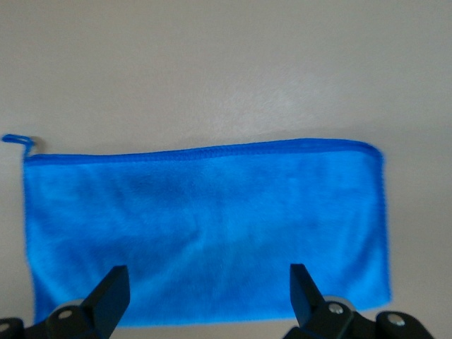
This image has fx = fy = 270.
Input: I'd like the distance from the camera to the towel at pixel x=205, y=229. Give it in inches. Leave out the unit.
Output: 8.9
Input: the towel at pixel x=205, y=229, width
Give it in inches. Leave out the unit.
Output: 5.8
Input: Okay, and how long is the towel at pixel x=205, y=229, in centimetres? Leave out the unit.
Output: 30.2
